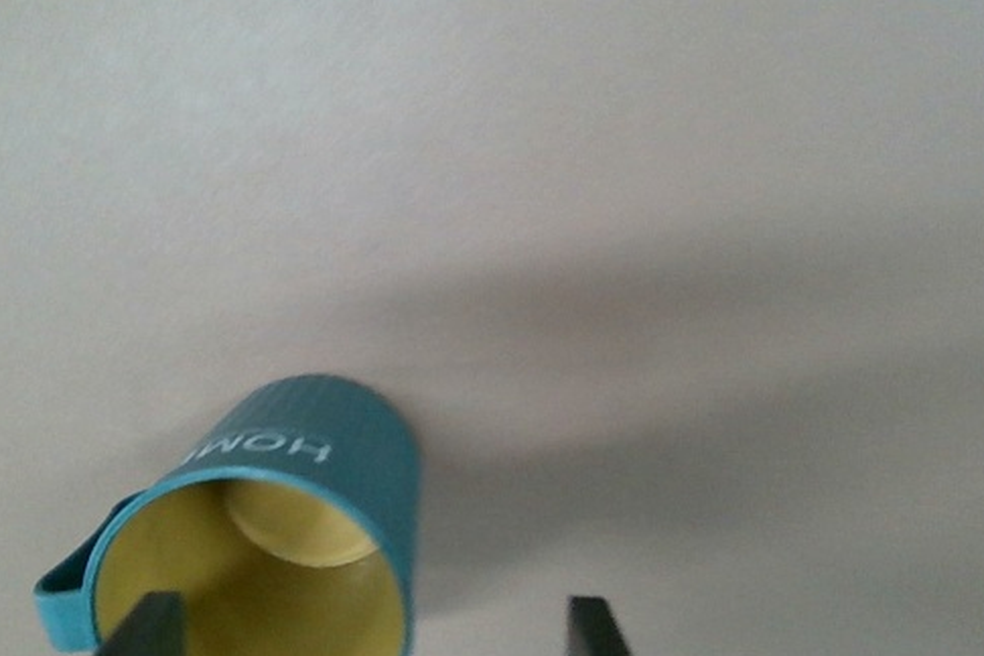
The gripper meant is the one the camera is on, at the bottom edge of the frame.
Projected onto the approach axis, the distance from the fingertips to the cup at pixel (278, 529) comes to 4.6 in.
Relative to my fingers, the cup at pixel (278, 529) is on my left.
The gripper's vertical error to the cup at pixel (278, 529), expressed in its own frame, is 0.9 in down.
